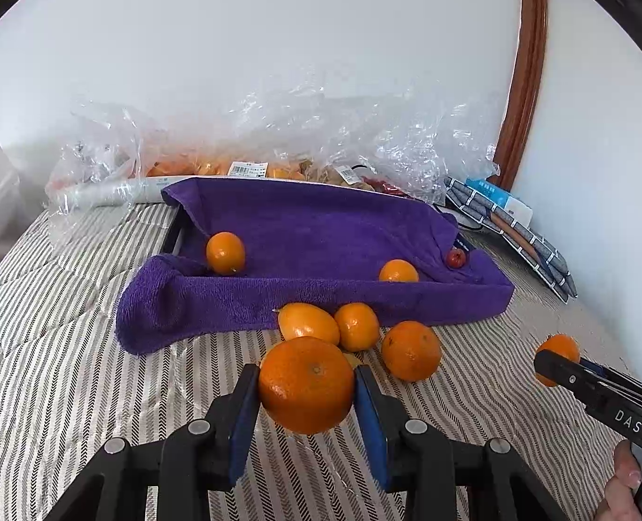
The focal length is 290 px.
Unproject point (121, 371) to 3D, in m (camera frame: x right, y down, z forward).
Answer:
(-0.121, 0.063, 0.135)

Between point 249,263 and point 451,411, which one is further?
point 249,263

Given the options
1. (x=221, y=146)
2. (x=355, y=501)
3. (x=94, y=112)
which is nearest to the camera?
(x=355, y=501)

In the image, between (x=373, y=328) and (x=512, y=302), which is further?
(x=512, y=302)

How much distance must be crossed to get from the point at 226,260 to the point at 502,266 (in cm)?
39.9

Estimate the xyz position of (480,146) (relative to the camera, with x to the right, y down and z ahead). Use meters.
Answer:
(0.241, -0.181, 0.369)

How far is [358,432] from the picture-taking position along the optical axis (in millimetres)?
139

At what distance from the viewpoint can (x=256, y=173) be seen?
0.405 m

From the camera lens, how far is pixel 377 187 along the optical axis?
466 millimetres

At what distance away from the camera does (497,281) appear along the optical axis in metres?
0.279

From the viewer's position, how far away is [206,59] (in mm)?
368

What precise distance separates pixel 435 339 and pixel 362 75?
49.3 cm

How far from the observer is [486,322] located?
0.844 feet

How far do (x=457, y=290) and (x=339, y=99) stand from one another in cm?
39.9

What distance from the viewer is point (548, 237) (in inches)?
21.74

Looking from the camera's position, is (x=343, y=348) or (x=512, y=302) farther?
(x=512, y=302)

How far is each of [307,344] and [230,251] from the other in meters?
0.130

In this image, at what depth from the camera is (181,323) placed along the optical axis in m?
0.165

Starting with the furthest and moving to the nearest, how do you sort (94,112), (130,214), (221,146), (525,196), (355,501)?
1. (525,196)
2. (221,146)
3. (130,214)
4. (94,112)
5. (355,501)

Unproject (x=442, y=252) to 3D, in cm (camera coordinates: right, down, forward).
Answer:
(15.1, -1.3, 33.8)

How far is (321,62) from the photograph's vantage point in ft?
1.414

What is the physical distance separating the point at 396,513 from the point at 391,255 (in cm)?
25.1

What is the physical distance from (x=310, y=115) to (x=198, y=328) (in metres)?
0.414
